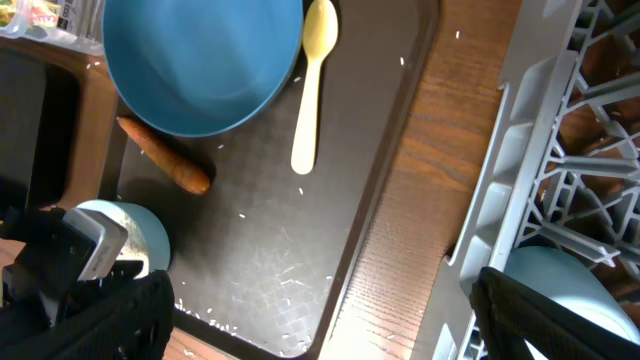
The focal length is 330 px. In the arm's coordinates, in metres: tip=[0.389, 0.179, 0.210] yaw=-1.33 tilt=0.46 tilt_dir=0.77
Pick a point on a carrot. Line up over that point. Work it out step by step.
Carrot: pixel (181, 169)
Spot straight below the gripper: (373, 207)
Gap right in the picture ~ -0.189 m
Gap up in the picture ~ 0.033 m
Picture right, in the arm's axes = (cos(yaw), sin(yaw)) = (cos(-1.33), sin(-1.33)) = (0.238, -0.971)
Picture up, in the arm's axes = (-sin(yaw), cos(yaw)) = (0.971, 0.238)
Move = gap right * picture right + gap up * picture up = -0.189 * (0.238, -0.971) + 0.033 * (0.971, 0.238) = (-0.013, 0.191) m
Target = tip + move = (0.389, 0.179) + (-0.013, 0.191) = (0.376, 0.370) m
Distance to move = sqrt((-0.013)**2 + 0.191**2) = 0.191 m
Lined up before the move (within 0.02 m)? 0.191 >= 0.02, so no
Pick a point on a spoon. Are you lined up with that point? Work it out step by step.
Spoon: pixel (321, 21)
Spot straight below the gripper: (373, 207)
Gap right in the picture ~ -0.048 m
Gap up in the picture ~ 0.170 m
Picture right, in the arm's axes = (cos(yaw), sin(yaw)) = (cos(-1.33), sin(-1.33)) = (0.238, -0.971)
Picture up, in the arm's axes = (-sin(yaw), cos(yaw)) = (0.971, 0.238)
Move = gap right * picture right + gap up * picture up = -0.048 * (0.238, -0.971) + 0.170 * (0.971, 0.238) = (0.154, 0.087) m
Target = tip + move = (0.389, 0.179) + (0.154, 0.087) = (0.543, 0.266) m
Distance to move = sqrt(0.154**2 + 0.087**2) = 0.177 m
Lined up (within 0.02 m)? 0.177 >= 0.02, so no
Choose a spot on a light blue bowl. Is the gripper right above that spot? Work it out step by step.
Light blue bowl: pixel (201, 54)
Spot straight below the gripper: (373, 207)
Gap right in the picture ~ -0.178 m
Gap up in the picture ~ 0.153 m
Picture right, in the arm's axes = (cos(yaw), sin(yaw)) = (cos(-1.33), sin(-1.33)) = (0.238, -0.971)
Picture up, in the arm's axes = (-sin(yaw), cos(yaw)) = (0.971, 0.238)
Move = gap right * picture right + gap up * picture up = -0.178 * (0.238, -0.971) + 0.153 * (0.971, 0.238) = (0.106, 0.209) m
Target = tip + move = (0.389, 0.179) + (0.106, 0.209) = (0.495, 0.388) m
Distance to move = sqrt(0.106**2 + 0.209**2) = 0.234 m
Lined up (within 0.02 m)? 0.234 >= 0.02, so no
